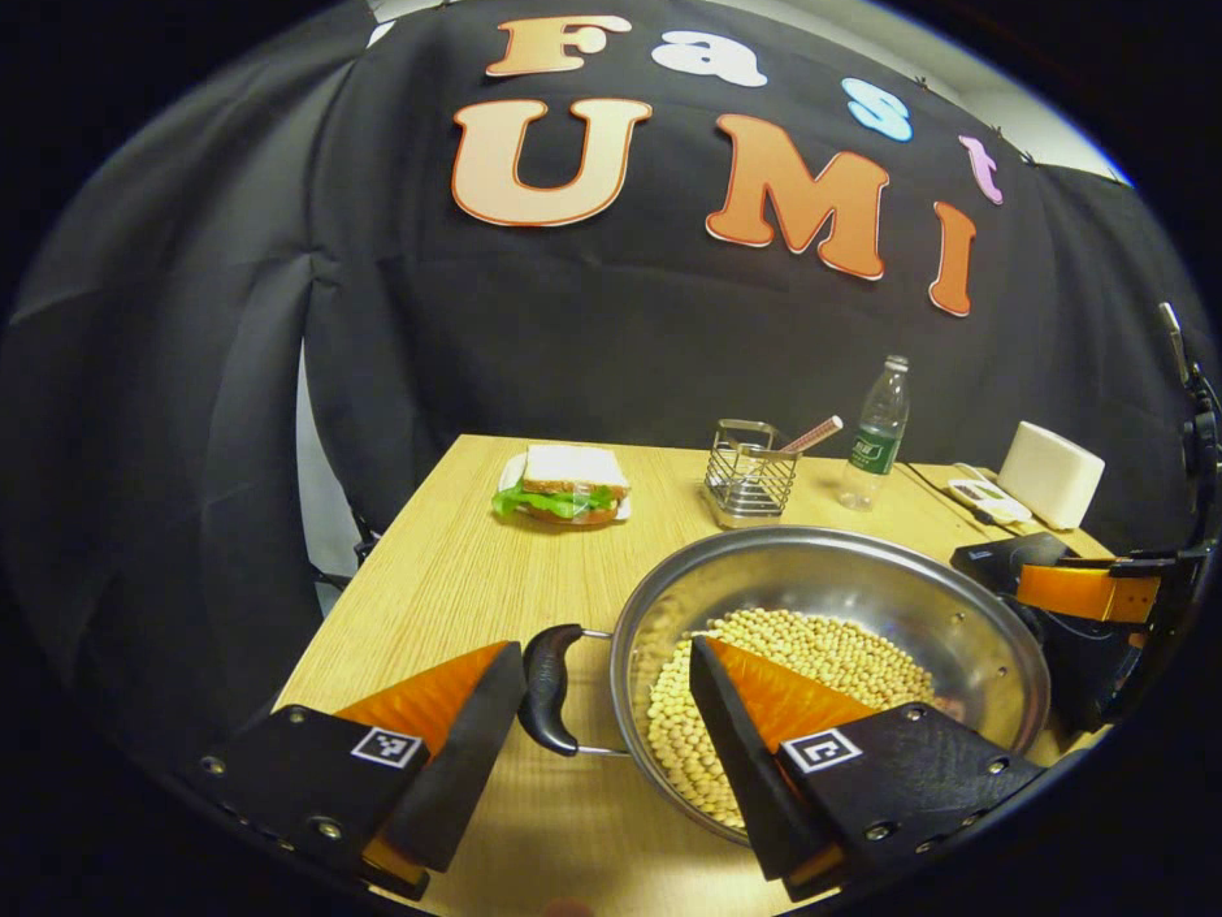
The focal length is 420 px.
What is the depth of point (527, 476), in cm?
38.9
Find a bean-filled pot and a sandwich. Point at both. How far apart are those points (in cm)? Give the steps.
Bean-filled pot: at (813, 570), depth ~ 27.2 cm
Sandwich: at (570, 489), depth ~ 39.3 cm
Offset in the image plane ~ 19.8 cm
Depth offset = 39.3 - 27.2 = 12.1 cm
Total distance = sqrt(offset in the image plane**2 + depth offset**2) = sqrt(19.8**2 + 12.1**2) = 23.2 cm
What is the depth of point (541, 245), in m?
0.586
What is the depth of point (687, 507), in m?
0.463
